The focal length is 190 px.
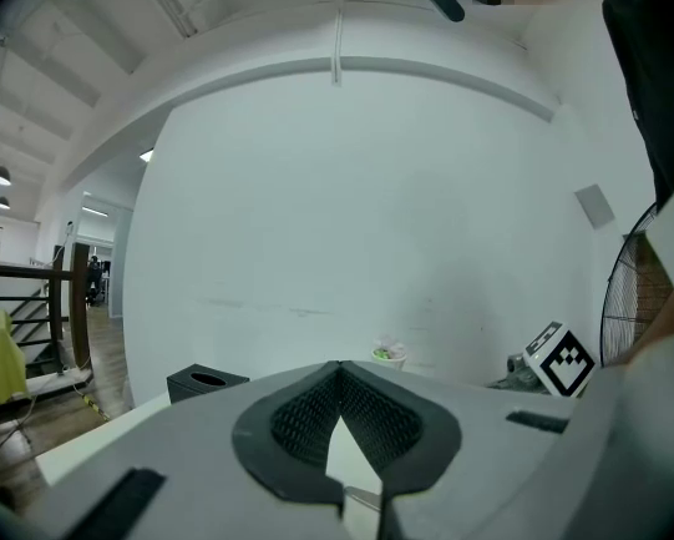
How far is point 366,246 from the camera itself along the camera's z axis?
22.69 inches

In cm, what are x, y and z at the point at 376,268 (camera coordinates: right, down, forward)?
(12.2, -0.4, 56.8)

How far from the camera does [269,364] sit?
56.6 cm

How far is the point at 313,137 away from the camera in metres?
0.627

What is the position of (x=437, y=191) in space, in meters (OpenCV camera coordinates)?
(0.347, -0.270, 0.577)

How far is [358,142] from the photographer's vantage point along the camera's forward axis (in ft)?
2.007

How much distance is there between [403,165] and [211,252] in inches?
29.93

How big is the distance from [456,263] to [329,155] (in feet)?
1.881

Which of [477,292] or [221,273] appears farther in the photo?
[221,273]

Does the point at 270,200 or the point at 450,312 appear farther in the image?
the point at 270,200

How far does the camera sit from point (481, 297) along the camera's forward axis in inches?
21.23

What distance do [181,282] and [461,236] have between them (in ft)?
3.442

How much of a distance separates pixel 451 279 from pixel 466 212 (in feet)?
0.804

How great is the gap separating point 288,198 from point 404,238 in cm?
40.6

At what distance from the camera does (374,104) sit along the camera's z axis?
625mm

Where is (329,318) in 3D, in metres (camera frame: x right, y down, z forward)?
(-0.023, 0.149, 0.565)

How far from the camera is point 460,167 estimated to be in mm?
580

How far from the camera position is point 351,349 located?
55.3cm

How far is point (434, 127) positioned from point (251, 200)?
0.767m

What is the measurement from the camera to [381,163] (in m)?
0.598
